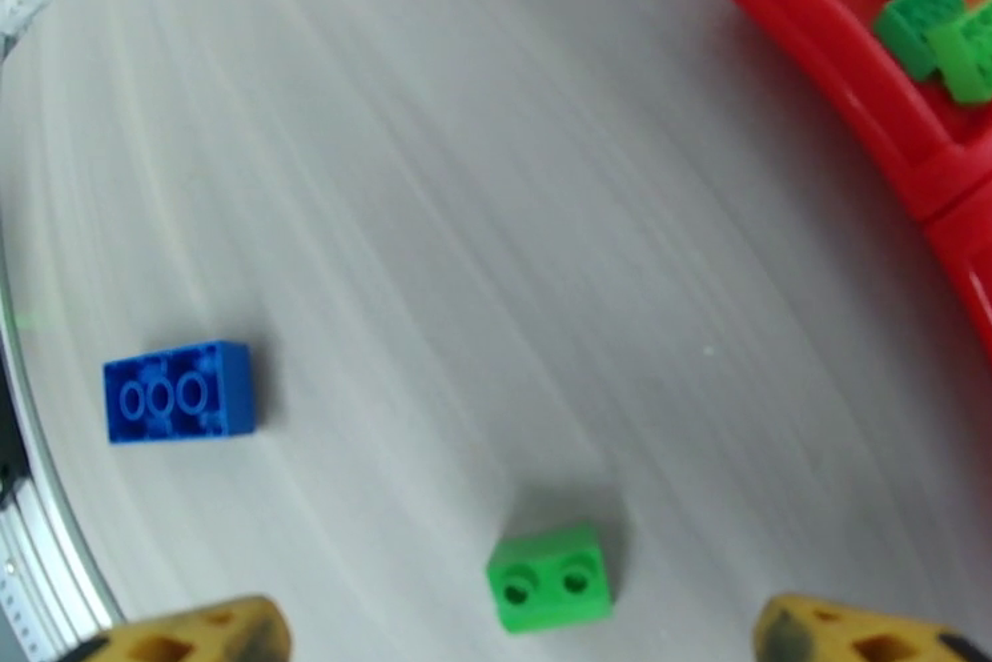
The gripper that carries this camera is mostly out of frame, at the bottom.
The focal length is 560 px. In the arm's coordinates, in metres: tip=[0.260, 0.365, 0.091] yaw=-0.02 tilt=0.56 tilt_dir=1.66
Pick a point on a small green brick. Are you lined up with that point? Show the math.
Small green brick: pixel (549, 578)
Going straight down, the gripper lands at: (551, 560)
Gap right in the image ≈ -0.001 m
Gap up in the image ≈ -0.005 m
Image right, in the arm's axes = (cos(yaw), sin(yaw)) = (cos(-0.02), sin(-0.02)) = (1.000, -0.020)
Image up, in the arm's axes = (-sin(yaw), cos(yaw)) = (0.020, 1.000)
Move = gap right × image right + gap up × image up = -0.001 × (1.000, -0.020) + (-0.005) × (0.020, 1.000) = (-0.001, -0.005) m
New position = tip + move = (0.260, 0.365) + (-0.001, -0.005) = (0.259, 0.360) m
Length of the move = √((-0.001)² + (-0.005)²) = 0.005 m
Lined up (within 0.02 m)? 0.005 < 0.02, so yes
